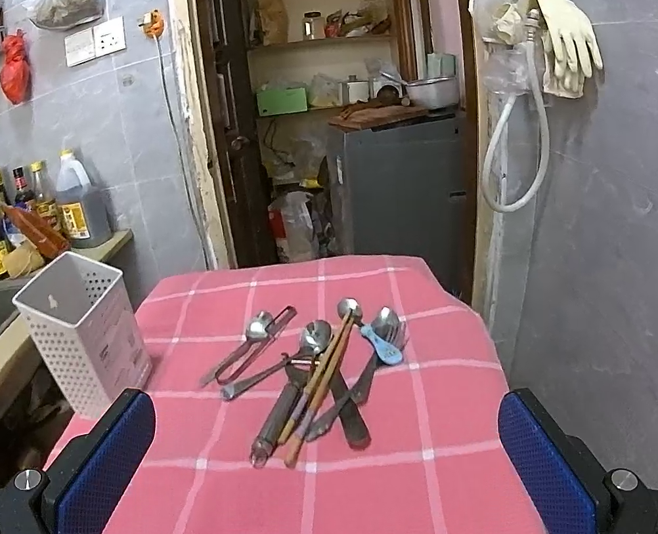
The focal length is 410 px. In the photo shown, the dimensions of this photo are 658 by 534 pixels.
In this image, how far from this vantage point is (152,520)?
10.37 inches

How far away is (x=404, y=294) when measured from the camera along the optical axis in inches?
21.24

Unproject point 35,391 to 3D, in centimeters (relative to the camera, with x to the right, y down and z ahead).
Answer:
(-76.8, 32.2, 81.6)

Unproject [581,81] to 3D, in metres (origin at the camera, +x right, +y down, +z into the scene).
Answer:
(0.499, -0.369, 0.622)

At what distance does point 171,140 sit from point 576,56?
0.893 meters

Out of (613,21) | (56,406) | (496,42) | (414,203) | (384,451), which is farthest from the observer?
(414,203)

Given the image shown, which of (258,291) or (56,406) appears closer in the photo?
(258,291)

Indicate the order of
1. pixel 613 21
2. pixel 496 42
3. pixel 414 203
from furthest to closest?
pixel 414 203
pixel 496 42
pixel 613 21

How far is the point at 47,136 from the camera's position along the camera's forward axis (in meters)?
0.838

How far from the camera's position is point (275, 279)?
1.997ft

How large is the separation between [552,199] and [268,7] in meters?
1.763

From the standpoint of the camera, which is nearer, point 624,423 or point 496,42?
point 624,423

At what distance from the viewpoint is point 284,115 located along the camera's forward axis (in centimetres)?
203.7

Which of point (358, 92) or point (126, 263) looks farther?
point (358, 92)

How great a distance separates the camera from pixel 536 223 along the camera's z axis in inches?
38.08

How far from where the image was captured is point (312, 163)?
2.105 m

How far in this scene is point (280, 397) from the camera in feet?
1.296

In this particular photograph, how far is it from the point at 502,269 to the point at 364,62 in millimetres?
1543

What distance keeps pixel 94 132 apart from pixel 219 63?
33.60 inches

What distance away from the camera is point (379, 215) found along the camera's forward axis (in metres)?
1.358

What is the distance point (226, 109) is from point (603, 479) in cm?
177.3

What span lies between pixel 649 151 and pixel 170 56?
3.252 ft

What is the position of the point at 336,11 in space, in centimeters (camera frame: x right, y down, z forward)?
(4.6, -141.6, 191.3)
